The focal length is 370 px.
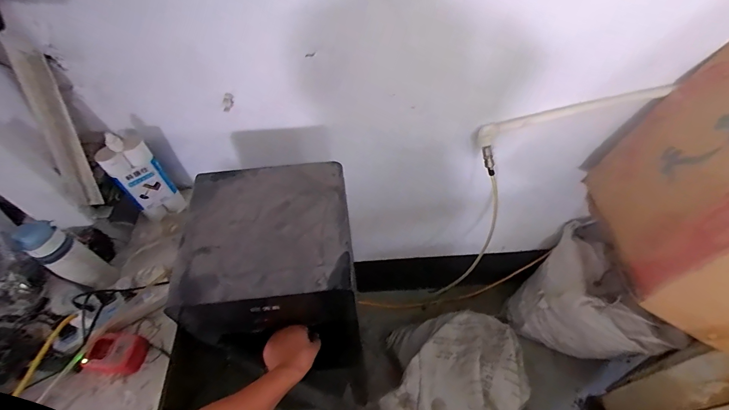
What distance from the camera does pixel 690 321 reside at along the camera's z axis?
674 millimetres

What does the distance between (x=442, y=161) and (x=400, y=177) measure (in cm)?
14.0

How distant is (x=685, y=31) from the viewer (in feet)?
2.46

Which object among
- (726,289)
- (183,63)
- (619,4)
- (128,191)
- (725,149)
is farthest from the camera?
(183,63)

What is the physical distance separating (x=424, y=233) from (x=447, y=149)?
1.204ft

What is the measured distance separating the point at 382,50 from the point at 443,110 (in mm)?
250

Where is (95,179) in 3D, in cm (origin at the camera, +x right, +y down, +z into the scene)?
(-63.0, -6.0, 86.5)

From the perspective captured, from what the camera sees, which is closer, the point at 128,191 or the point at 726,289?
the point at 726,289

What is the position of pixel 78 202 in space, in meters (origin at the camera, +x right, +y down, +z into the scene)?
(-0.657, -0.006, 0.849)

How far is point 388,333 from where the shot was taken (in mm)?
1570

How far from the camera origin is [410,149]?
107.8cm

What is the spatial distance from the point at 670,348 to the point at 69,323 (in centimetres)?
151.0

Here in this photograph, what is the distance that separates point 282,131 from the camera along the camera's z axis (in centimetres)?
92.5

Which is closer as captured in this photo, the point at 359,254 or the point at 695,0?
the point at 695,0

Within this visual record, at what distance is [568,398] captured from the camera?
1.41 meters

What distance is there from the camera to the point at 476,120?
994 millimetres

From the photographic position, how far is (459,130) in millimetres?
1027

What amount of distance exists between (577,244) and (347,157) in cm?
81.3

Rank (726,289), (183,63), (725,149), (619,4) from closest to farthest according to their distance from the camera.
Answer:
1. (726,289)
2. (725,149)
3. (619,4)
4. (183,63)

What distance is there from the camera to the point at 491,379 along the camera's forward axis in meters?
1.26

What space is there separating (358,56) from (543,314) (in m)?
1.11

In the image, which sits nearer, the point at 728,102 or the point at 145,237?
the point at 728,102

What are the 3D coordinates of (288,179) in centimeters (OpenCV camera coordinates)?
(-15.1, -5.0, 73.6)
